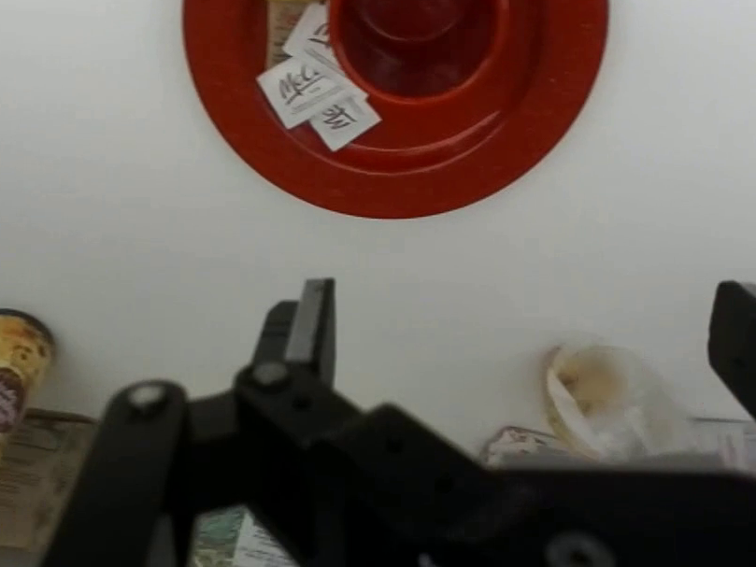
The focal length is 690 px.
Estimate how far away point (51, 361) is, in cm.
63.6
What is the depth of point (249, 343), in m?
0.62
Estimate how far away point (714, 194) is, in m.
0.51
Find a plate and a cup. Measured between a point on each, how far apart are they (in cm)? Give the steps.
Plate: at (390, 198), depth ~ 50.3 cm
Cup: at (417, 21), depth ~ 42.7 cm
Offset across the image ~ 10.8 cm
Depth offset = 50.3 - 42.7 = 7.6 cm
Distance = sqrt(offset across the image**2 + depth offset**2) = sqrt(10.8**2 + 7.6**2) = 13.2 cm
